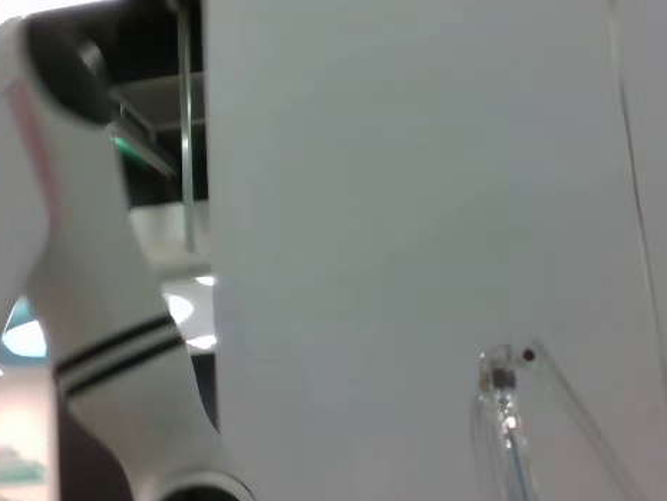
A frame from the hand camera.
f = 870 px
More than 100 cm between the camera and the spot at [227, 296]?
A. No
B. Yes

A

Along the viewing direction, how far away is the spot at [448, 10]?
A. 46.2 cm
B. 78.0 cm

B

Using depth, how far is the spot at [478, 175] from the spot at [367, 491]?
A. 27.8 cm
B. 55.2 cm

A

